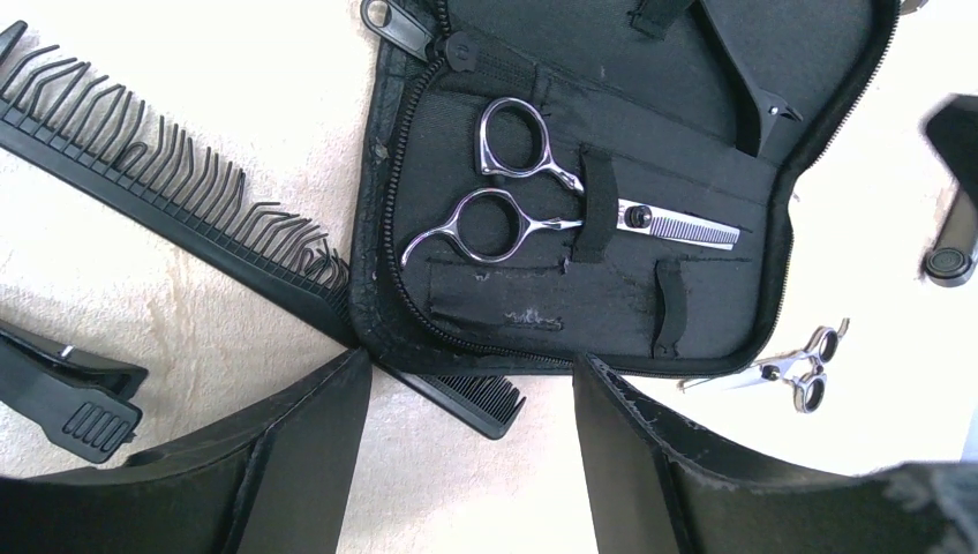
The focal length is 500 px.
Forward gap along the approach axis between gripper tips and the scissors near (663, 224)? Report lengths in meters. roughly 0.072 metres
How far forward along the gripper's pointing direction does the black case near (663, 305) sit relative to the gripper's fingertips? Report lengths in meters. roughly 0.053 metres
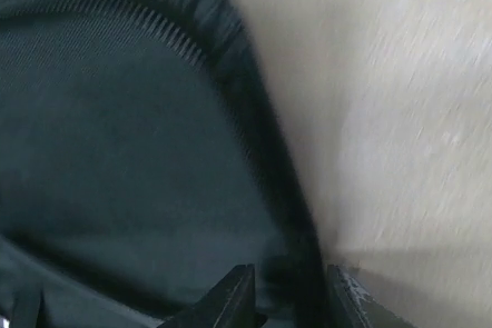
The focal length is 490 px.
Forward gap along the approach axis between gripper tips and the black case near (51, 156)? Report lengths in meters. roughly 0.038 metres
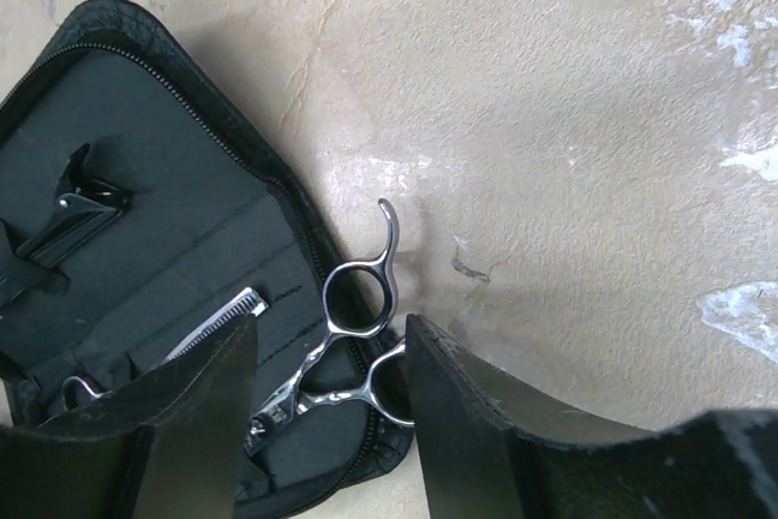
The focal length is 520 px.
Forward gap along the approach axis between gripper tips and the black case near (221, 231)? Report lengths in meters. roughly 0.057 metres
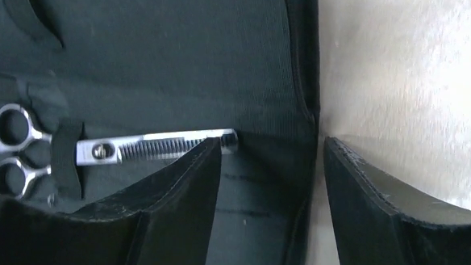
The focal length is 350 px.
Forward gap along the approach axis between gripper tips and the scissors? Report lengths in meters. roughly 0.013 metres
